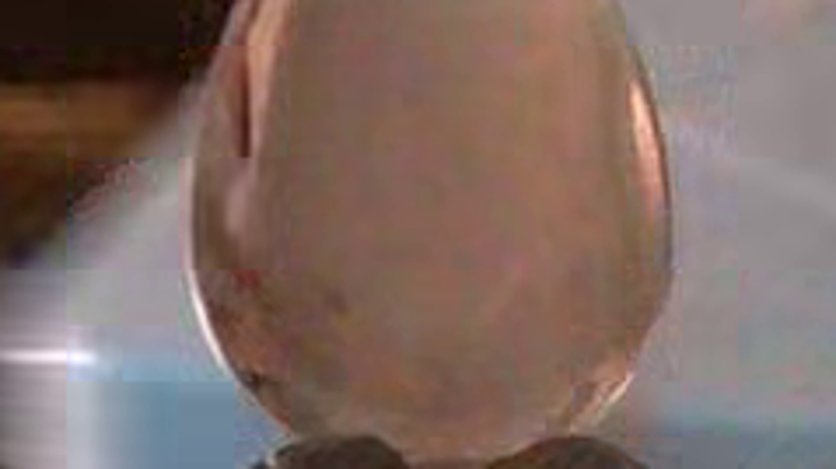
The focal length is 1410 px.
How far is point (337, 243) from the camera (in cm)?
12.9
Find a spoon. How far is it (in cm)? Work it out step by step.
Location: (435, 183)
Opposite edges: (193, 282), (599, 412)
Span in the image = √((599 - 193)² + (412 - 282)²) = 426 px
True span ≈ 4.0 cm
Distance = focal length · true span / span in the image = 1410 · 4.0 / 426 = 13.2 cm
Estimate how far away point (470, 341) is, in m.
0.13
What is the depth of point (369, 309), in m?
0.13
